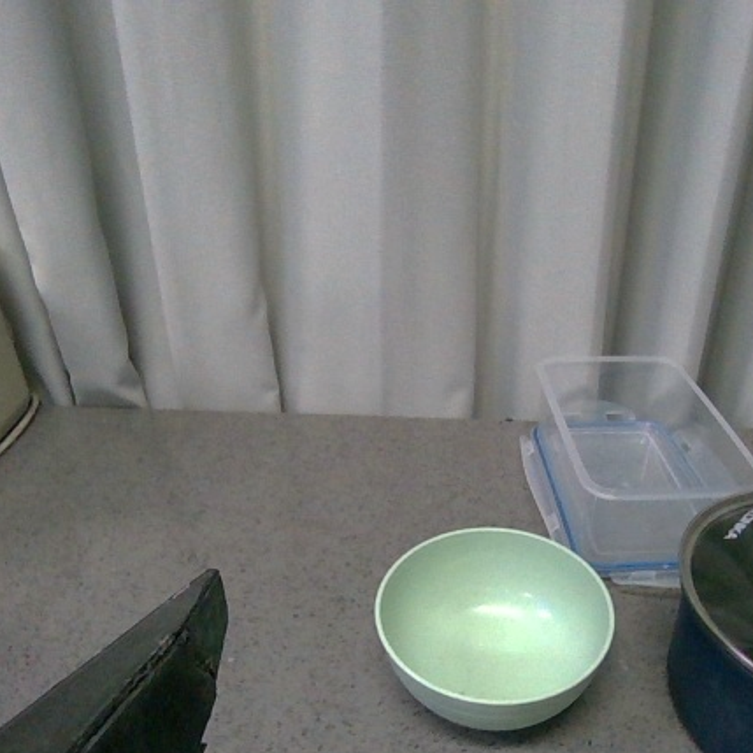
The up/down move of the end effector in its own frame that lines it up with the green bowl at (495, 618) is 0.262 metres down.
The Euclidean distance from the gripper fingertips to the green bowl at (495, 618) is 0.366 metres.
